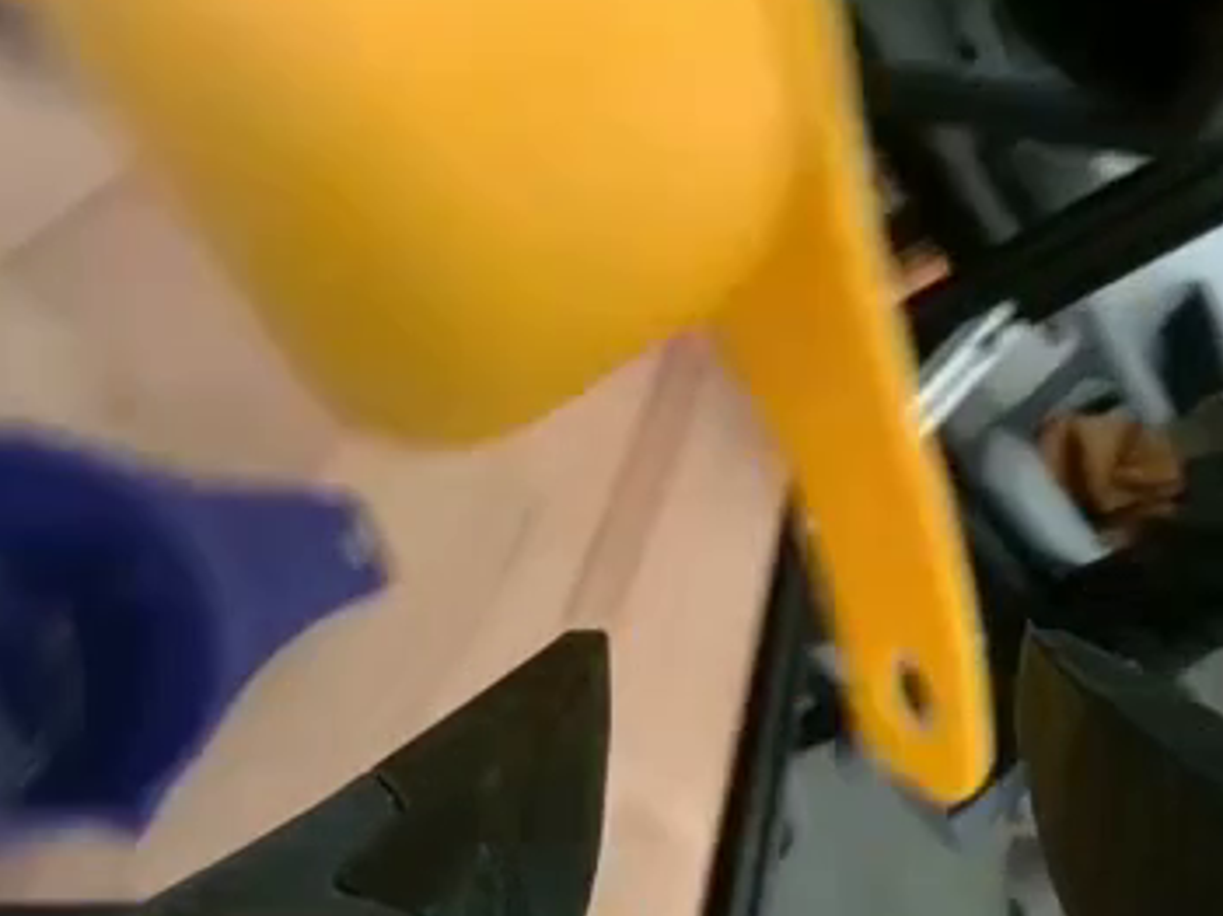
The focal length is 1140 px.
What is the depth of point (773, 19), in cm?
9.8
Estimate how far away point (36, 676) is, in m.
0.248
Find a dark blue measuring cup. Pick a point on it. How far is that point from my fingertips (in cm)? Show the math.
Where the fingertips would meet: at (810, 675), depth: about 11.0 cm
Dark blue measuring cup: at (33, 599), depth: about 25.0 cm
Ahead = object depth - fingertip depth = 25.0 - 11.0 = 14.0 cm
Right of the fingertips: about -16.0 cm
Down from the fingertips: about 0.8 cm
Straight-line distance = sqrt(ahead^2 + right^2 + down^2) = sqrt(14.0^2 + (-16.0)^2 + 0.8^2) = 21.3 cm
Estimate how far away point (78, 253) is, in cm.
30.1
